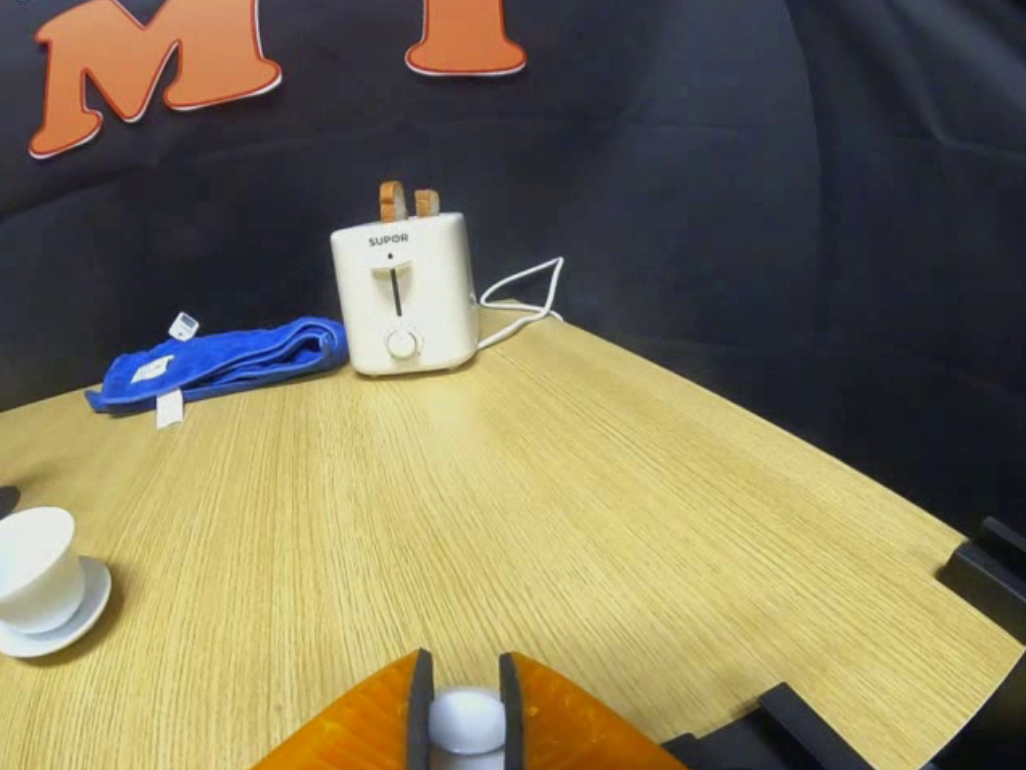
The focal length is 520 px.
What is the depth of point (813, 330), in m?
0.629
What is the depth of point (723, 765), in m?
0.113
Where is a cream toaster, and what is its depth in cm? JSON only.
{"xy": [402, 296], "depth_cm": 48.3}
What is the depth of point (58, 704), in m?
0.151
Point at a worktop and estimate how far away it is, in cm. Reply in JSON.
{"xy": [471, 486], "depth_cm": 31.1}
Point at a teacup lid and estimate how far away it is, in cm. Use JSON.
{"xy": [467, 725], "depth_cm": 10.9}
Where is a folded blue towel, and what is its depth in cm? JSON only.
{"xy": [221, 360], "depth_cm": 55.3}
